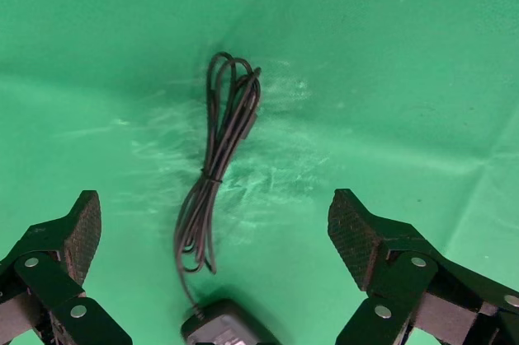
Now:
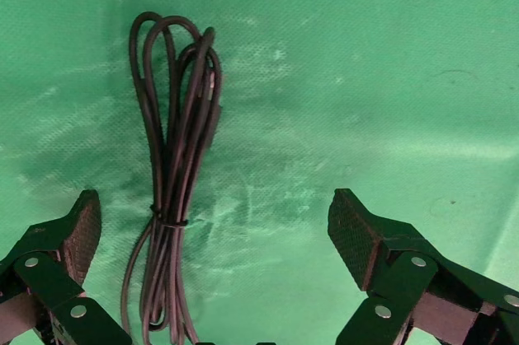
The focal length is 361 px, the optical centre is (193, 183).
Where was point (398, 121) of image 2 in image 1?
[381, 136]
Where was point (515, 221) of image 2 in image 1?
[468, 222]
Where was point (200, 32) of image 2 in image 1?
[252, 69]
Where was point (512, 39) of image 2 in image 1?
[464, 90]
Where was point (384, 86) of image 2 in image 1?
[372, 112]
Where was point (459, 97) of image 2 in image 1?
[425, 125]
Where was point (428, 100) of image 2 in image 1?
[403, 124]
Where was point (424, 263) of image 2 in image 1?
on the gripper
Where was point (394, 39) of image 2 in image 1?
[381, 82]
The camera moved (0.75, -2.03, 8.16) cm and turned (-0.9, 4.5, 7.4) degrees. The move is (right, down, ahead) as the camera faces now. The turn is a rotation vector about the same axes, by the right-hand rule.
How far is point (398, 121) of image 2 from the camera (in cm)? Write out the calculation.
In image 1: (381, 136)
Lens distortion: small
Corrected for the turn = (381, 136) rotated by (0.9, -4.5, -7.4) degrees = (339, 111)
Shift in x = 339 - 398 = -59 px
Pixels from centre = 339 - 193 = 146 px
Depth = (focal length * move right - pixels from centre * move ahead) / shift = (361 * 0.75 - 146 * 8.16) / (-59) = (270.75 - 1191.36) / (-59) = -920.61 / (-59) = 15.6 cm
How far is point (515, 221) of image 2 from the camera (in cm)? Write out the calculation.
In image 1: (468, 222)
Lens distortion: small
Corrected for the turn = (468, 222) rotated by (0.9, -4.5, -7.4) degrees = (428, 182)
Shift in x = 428 - 515 = -87 px
Pixels from centre = 428 - 193 = 235 px
Depth = (focal length * move right - pixels from centre * move ahead) / shift = (361 * 0.75 - 235 * 8.16) / (-87) = (270.75 - 1917.6) / (-87) = -1646.85 / (-87) = 18.9 cm
